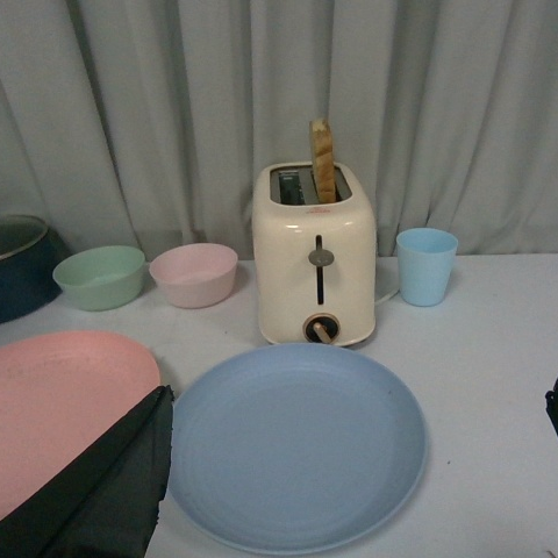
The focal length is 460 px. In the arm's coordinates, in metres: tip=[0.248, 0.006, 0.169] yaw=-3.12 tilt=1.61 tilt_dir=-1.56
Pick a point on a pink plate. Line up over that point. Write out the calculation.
Pink plate: at (31, 417)
Going straight down, the gripper lands: below the picture
Error right in the picture ≈ -0.277 m
Error up in the picture ≈ 0.252 m
Picture right, in the arm's axes = (cos(yaw), sin(yaw)) = (cos(-3.12), sin(-3.12)) = (-1.000, -0.022)
Picture up, in the arm's axes = (-sin(yaw), cos(yaw)) = (0.022, -1.000)
Move = error right * picture right + error up * picture up = -0.277 * (-1.000, -0.022) + 0.252 * (0.022, -1.000) = (0.283, -0.246) m
Target = tip + move = (0.248, 0.006) + (0.283, -0.246) = (0.531, -0.240) m
Distance to move = sqrt(0.283^2 + (-0.246)^2) = 0.375 m
Lined up before moving (within 0.02 m)? 0.375 >= 0.02, so no
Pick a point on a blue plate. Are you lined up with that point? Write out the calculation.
Blue plate: at (294, 448)
Going straight down, the gripper lands: below the picture
Error right in the picture ≈ -0.024 m
Error up in the picture ≈ 0.213 m
Picture right, in the arm's axes = (cos(yaw), sin(yaw)) = (cos(-3.12), sin(-3.12)) = (-1.000, -0.022)
Picture up, in the arm's axes = (-sin(yaw), cos(yaw)) = (0.022, -1.000)
Move = error right * picture right + error up * picture up = -0.024 * (-1.000, -0.022) + 0.213 * (0.022, -1.000) = (0.029, -0.212) m
Target = tip + move = (0.248, 0.006) + (0.029, -0.212) = (0.277, -0.206) m
Distance to move = sqrt(0.029^2 + (-0.212)^2) = 0.214 m
Lined up (within 0.02 m)? 0.214 >= 0.02, so no
